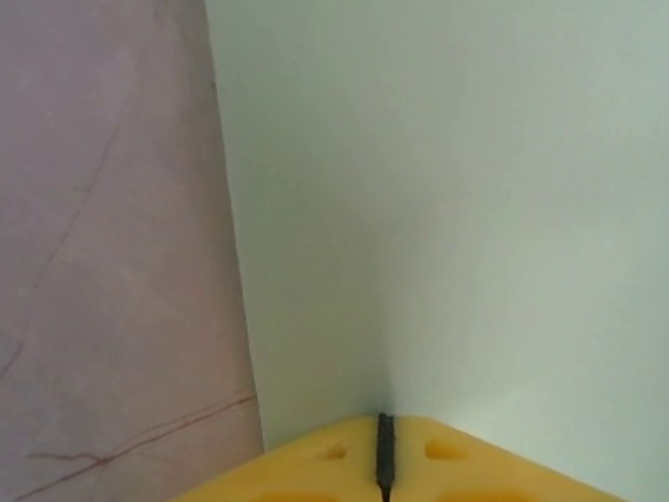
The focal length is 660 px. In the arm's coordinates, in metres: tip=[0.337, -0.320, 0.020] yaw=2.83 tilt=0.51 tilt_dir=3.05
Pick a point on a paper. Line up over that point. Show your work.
Paper: pixel (510, 109)
Going straight down, the gripper lands at: (381, 447)
Offset right in the image: about 0.017 m
Offset up in the image: about 0.048 m
Image right, in the arm's axes = (cos(yaw), sin(yaw)) = (cos(2.83), sin(2.83)) = (-0.952, 0.307)
Image up, in the arm's axes = (-sin(yaw), cos(yaw)) = (-0.307, -0.952)
Move = offset right * image right + offset up * image up = 0.017 * (-0.952, 0.307) + 0.048 * (-0.307, -0.952) = (-0.031, -0.040) m
Target = tip + move = (0.337, -0.320) + (-0.031, -0.040) = (0.306, -0.360) m
Length of the move = sqrt((-0.031)^2 + (-0.040)^2) = 0.051 m
Already lined up (within 0.02 m)? 0.051 >= 0.02, so no
